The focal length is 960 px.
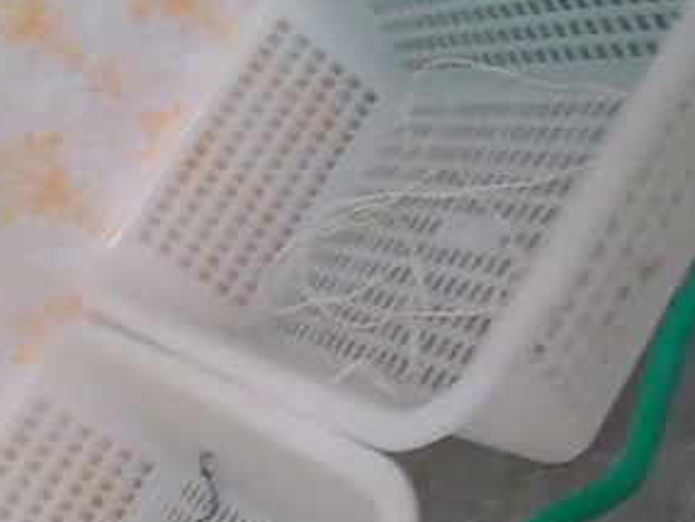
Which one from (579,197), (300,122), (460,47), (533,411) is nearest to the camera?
(579,197)

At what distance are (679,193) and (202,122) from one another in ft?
1.052

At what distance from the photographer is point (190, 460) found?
21.34 inches

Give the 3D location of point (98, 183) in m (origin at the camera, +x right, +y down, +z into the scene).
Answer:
(-0.147, -0.045, 0.572)

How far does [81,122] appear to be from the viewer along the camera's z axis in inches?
22.19

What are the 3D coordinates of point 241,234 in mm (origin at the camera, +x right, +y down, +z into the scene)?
(-65, -15, 596)

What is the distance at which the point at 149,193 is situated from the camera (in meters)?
0.574

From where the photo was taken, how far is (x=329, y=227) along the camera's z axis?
594 mm

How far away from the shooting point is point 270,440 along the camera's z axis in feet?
1.132

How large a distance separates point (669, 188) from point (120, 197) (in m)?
0.345

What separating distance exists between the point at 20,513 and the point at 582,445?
331 millimetres

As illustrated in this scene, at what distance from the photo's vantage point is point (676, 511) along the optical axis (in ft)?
1.094

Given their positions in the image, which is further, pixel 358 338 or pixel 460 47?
pixel 460 47

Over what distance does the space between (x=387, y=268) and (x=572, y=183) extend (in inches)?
4.53

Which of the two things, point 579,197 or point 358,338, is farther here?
point 358,338

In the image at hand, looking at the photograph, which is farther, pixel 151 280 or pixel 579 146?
pixel 151 280

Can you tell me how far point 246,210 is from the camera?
23.53 inches

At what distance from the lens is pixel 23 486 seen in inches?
20.93

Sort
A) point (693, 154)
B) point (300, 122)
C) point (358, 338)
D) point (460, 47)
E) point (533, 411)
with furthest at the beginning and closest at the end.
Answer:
point (300, 122), point (460, 47), point (358, 338), point (693, 154), point (533, 411)

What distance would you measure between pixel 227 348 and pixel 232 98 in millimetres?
237

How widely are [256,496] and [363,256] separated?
0.151m

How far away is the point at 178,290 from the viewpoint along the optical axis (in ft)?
1.879

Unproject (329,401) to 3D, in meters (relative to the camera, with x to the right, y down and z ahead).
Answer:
(-0.006, 0.049, 0.328)
